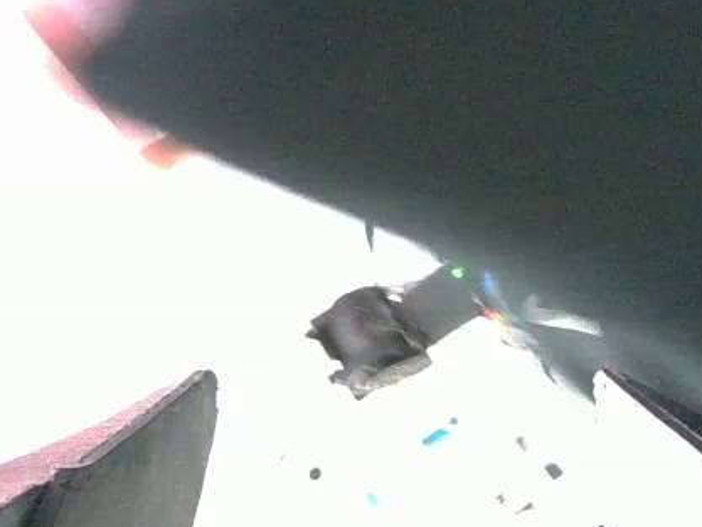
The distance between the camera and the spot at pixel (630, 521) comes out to 119 mm.
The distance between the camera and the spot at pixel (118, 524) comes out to 101 mm.
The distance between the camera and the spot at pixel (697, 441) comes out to 91 mm.
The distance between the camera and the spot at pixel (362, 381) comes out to 535 mm.
